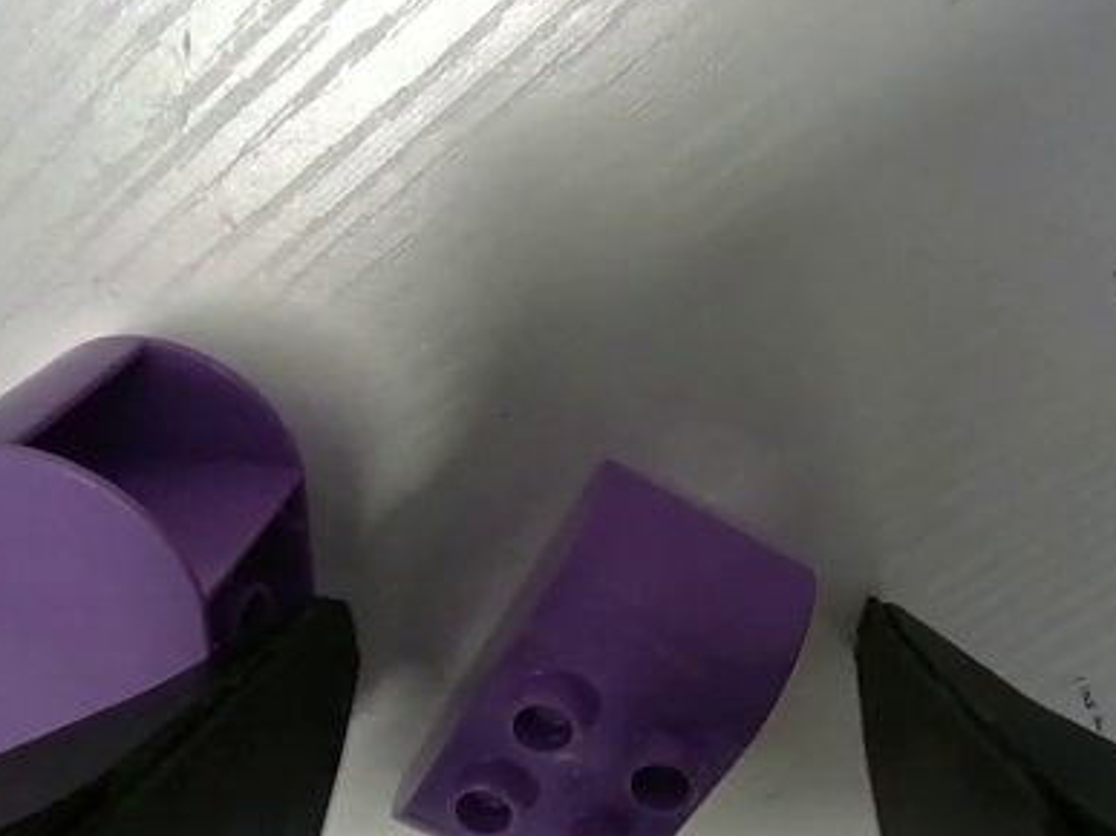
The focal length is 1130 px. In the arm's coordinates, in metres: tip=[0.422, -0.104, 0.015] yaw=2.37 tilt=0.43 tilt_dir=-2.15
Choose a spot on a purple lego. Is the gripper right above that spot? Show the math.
Purple lego: at (641, 661)
Going straight down, the gripper lands at: (605, 632)
Offset right in the picture ≈ 0.006 m
Offset up in the picture ≈ 0.006 m, after correcting for the viewing angle (in raw pixels, the point is below the landing spot)
Picture right, in the arm's axes = (cos(yaw), sin(yaw)) = (cos(2.37), sin(2.37)) = (-0.717, 0.697)
Picture up, in the arm's axes = (-sin(yaw), cos(yaw)) = (-0.697, -0.717)
Move = offset right × picture right + offset up × picture up = 0.006 × (-0.717, 0.697) + 0.006 × (-0.697, -0.717) = (-0.008, 0.000) m
Target = tip + move = (0.422, -0.104) + (-0.008, 0.000) = (0.414, -0.104) m
Length of the move = √((-0.008)² + 0.000²) = 0.008 m
Lined up (within 0.02 m)? 0.008 < 0.02, so yes
